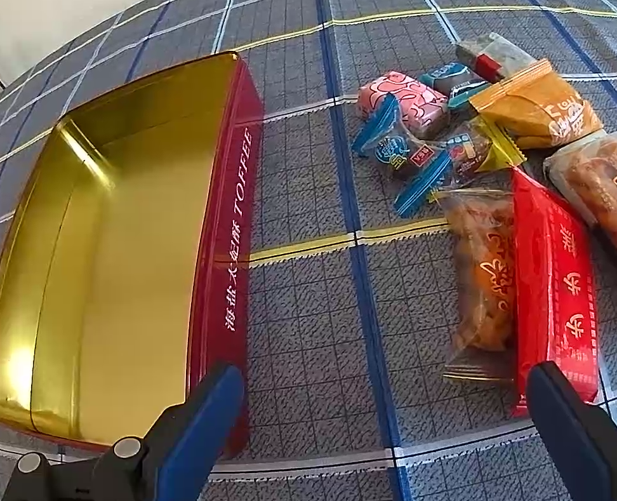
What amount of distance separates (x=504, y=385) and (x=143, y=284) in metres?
0.206

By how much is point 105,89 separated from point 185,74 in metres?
0.188

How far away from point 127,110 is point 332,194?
0.185 meters

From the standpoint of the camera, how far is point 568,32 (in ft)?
0.806

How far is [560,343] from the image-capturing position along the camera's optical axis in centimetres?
12.2

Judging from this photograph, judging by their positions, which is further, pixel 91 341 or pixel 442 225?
pixel 91 341

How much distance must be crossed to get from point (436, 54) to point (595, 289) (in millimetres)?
205

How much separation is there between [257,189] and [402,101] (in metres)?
0.100

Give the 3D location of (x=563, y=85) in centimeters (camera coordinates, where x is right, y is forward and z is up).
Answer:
(14.2, 17.5, 9.8)

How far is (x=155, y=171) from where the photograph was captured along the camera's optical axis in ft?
0.882

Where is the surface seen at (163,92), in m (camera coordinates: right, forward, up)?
(-0.112, 0.261, 0.115)

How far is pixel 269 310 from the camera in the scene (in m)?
0.197

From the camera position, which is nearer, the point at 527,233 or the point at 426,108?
the point at 527,233

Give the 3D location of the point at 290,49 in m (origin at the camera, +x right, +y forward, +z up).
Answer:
(-0.022, 0.301, 0.169)

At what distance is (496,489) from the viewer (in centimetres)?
13.0

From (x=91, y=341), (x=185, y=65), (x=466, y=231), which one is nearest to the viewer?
(x=466, y=231)

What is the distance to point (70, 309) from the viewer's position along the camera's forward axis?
9.24 inches

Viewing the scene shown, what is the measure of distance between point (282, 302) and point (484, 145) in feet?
0.434

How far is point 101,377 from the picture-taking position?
0.675ft

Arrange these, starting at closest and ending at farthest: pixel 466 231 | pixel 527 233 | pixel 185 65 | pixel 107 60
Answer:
1. pixel 527 233
2. pixel 466 231
3. pixel 185 65
4. pixel 107 60

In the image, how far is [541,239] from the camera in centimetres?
13.9

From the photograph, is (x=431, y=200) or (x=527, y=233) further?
(x=431, y=200)

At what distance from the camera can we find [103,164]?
294 mm
